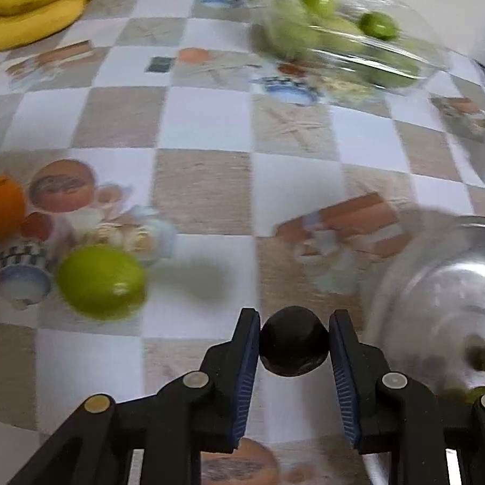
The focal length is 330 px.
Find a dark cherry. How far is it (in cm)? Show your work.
Position in the image: (295, 339)
Edge pixels: (293, 305), (293, 376)
Apparent span = 376 − 305 = 71 px
Physical span ≈ 2.7 cm
Distance from the camera = focal length × physical span ÷ apparent span = 330 × 2.7 ÷ 71 = 12.5 cm
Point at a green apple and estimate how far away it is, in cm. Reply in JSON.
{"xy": [375, 24], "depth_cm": 31.0}
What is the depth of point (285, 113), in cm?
24.9
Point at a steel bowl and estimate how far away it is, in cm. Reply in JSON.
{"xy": [473, 283], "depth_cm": 23.2}
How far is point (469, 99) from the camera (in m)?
0.36
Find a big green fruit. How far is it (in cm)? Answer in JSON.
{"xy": [101, 280], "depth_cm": 13.6}
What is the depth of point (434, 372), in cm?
19.4
